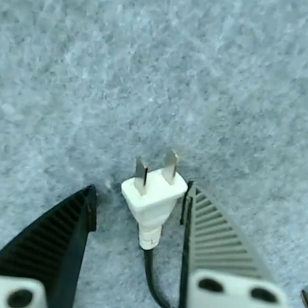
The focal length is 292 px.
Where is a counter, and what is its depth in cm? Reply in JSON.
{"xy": [33, 94], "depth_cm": 9.1}
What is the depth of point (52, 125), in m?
0.098
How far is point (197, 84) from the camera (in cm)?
10.2
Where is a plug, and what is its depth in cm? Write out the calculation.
Position in the image: (153, 195)
Edges: (129, 208), (186, 190)
Size in pixels = √((186 − 129)² + (208 − 190)²) = 60 px
True size ≈ 2.4 cm
Distance from the camera = focal length × true size / size in pixels = 292 × 2.4 / 60 = 11.7 cm
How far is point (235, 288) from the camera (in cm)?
7.4
